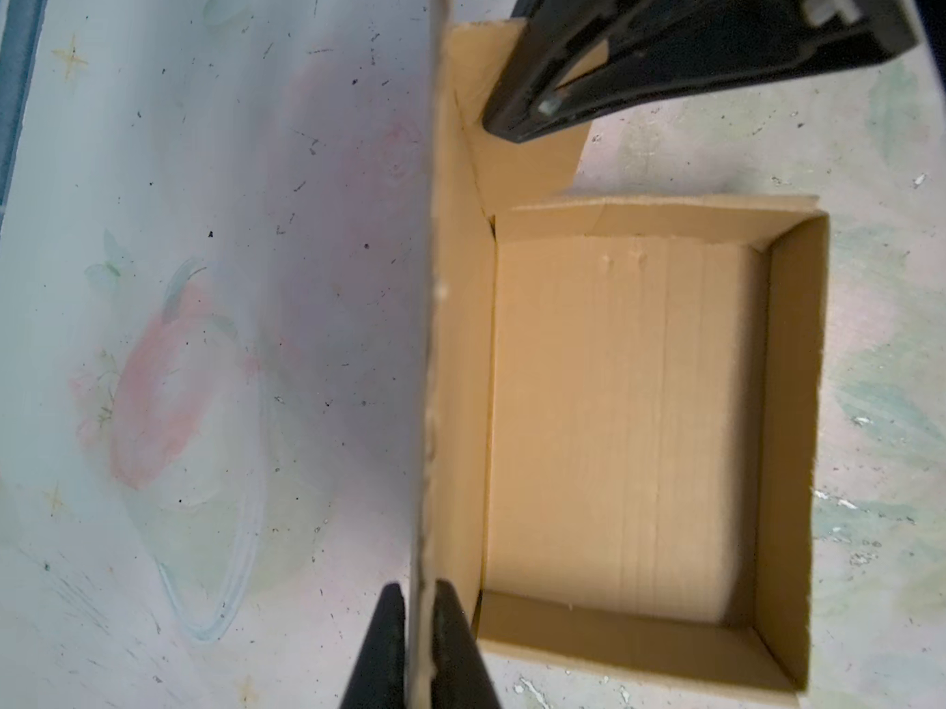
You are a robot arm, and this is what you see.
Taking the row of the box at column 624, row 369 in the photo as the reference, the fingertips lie below it.
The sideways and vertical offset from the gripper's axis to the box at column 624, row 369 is 118 millimetres to the right and 39 millimetres down.
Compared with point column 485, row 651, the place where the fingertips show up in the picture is higher.
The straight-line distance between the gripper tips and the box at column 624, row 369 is 197 millimetres.
